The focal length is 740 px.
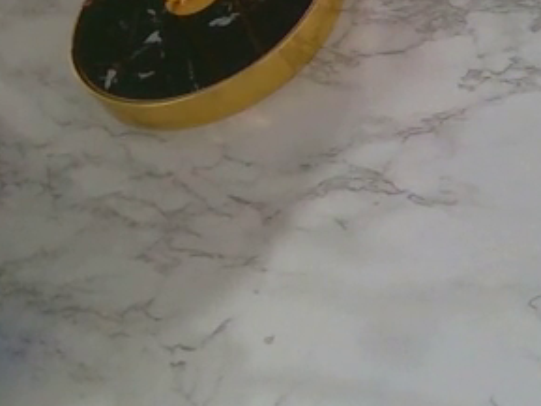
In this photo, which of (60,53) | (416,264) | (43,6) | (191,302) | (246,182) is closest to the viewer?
(416,264)

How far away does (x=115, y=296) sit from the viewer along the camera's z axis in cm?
32.7

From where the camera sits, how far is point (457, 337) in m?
0.26

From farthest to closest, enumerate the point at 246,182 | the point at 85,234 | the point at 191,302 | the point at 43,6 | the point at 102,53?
the point at 43,6 > the point at 102,53 > the point at 85,234 > the point at 246,182 > the point at 191,302

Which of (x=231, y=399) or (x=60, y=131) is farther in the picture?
(x=60, y=131)

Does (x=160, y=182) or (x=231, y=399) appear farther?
(x=160, y=182)

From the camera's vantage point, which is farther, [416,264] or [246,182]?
[246,182]

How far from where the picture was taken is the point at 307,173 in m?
0.32

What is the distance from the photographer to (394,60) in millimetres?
337

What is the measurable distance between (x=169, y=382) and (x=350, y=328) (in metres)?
0.07

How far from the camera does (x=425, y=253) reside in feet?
0.92

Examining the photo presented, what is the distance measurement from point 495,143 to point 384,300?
7.9cm

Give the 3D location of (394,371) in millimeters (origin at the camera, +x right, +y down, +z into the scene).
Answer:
(44, 59, 261)

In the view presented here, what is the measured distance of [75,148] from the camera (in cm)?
39.1

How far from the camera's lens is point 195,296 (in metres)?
0.31

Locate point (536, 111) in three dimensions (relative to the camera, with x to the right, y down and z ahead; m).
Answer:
(0.108, -0.037, 0.294)

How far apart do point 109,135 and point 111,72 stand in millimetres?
33

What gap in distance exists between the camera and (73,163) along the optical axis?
38.5cm

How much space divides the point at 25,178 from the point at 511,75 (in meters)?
0.25

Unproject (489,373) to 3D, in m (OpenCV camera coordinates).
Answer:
(0.074, 0.057, 0.248)

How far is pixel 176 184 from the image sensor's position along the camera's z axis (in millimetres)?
349

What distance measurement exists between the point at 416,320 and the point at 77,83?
0.817ft

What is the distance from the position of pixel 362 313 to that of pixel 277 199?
0.07 metres
